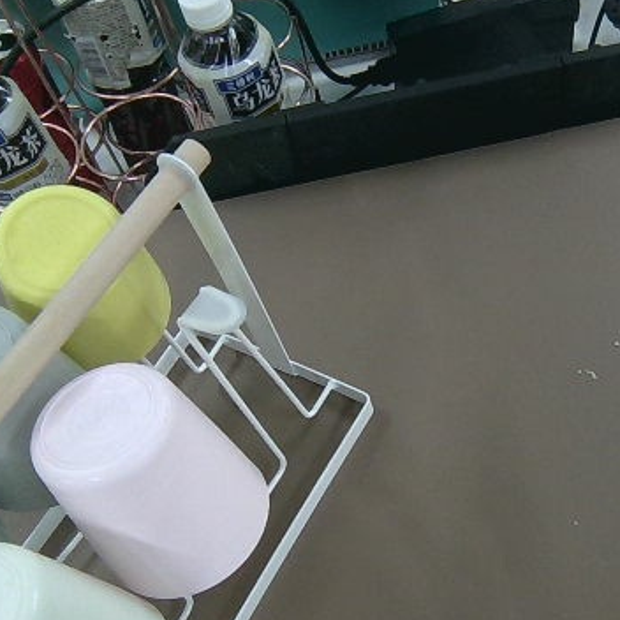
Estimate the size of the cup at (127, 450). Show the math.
Physical span ≈ 10.0 cm
Opposite edges: (70, 382), (229, 573)
Apparent span = √((229 - 70)² + (573 - 382)²) = 249 px
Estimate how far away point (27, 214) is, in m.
0.348
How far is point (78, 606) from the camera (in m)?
0.288
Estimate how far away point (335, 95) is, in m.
0.699
